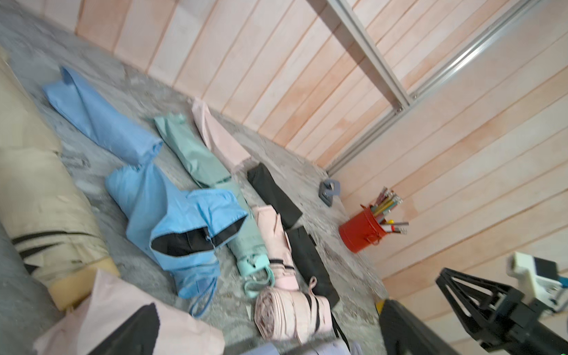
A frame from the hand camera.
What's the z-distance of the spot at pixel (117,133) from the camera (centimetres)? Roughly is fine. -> 31cm
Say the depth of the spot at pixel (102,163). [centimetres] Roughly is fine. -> 31cm
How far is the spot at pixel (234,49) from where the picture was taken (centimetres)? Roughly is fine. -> 57cm
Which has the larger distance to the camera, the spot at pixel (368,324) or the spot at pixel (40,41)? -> the spot at pixel (368,324)
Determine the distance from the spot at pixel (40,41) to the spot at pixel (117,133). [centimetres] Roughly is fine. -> 23cm
